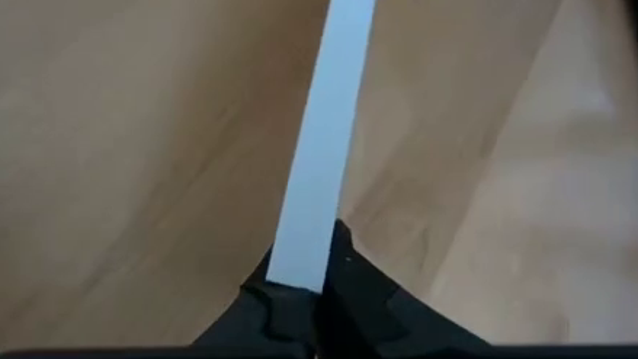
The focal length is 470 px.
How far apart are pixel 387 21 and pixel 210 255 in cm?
10.7

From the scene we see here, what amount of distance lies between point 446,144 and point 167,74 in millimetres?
109

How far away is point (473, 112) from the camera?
0.636 ft

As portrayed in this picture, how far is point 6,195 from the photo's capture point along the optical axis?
0.266 feet

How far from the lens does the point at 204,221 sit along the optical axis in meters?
0.107

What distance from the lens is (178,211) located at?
4.06 inches

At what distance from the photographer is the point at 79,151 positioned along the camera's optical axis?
90 millimetres

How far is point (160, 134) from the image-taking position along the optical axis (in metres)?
0.103

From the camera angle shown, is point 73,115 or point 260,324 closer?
point 260,324

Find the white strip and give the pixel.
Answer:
(330, 121)

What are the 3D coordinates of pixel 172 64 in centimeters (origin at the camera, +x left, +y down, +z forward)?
(3.5, -2.7, 10.8)

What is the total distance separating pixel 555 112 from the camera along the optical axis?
245 mm

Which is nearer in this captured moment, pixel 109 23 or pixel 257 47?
pixel 109 23

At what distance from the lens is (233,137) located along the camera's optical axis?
116 mm

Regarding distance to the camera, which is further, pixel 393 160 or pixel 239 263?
pixel 393 160

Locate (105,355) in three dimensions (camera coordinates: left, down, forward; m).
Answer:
(0.016, 0.013, 0.034)

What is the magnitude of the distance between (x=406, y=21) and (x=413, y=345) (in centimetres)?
14.0

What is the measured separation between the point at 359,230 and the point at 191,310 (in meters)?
0.059
